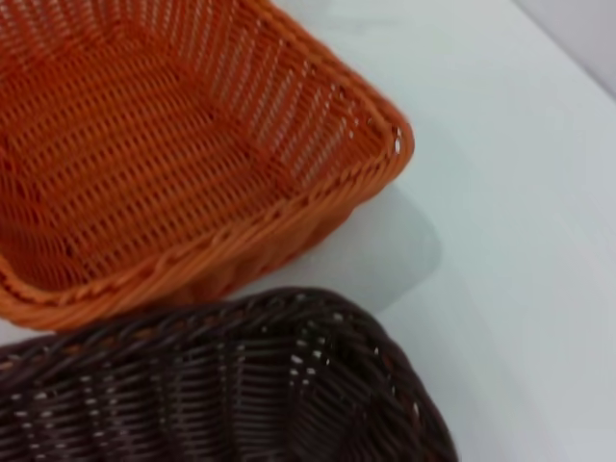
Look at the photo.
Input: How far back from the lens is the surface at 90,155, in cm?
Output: The depth is 35.0 cm.
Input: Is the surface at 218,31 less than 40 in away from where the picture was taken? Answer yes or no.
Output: yes
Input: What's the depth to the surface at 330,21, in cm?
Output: Around 47.9 cm.
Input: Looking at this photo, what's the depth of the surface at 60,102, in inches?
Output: Estimated at 14.7 in.
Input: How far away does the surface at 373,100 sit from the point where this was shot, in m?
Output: Estimated at 0.287 m.
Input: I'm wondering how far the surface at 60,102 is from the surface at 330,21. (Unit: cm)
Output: They're about 22.2 cm apart.
